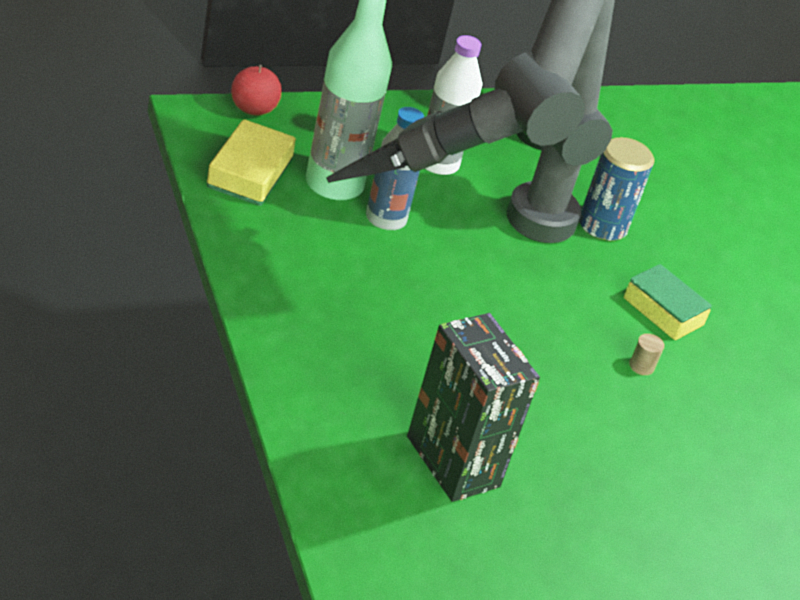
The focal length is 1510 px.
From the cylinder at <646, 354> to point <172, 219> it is 1.58 m.
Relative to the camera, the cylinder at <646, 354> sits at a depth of 1.75 m.
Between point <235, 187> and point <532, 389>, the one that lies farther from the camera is point <235, 187>.
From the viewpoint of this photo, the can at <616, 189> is 1.89 m away.
